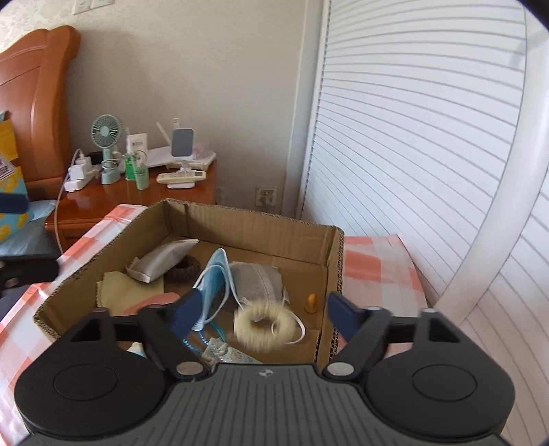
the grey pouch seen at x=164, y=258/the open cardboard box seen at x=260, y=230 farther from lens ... open cardboard box
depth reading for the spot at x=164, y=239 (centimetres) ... 35
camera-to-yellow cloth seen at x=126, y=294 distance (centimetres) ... 25
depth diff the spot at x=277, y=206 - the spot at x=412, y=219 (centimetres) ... 66
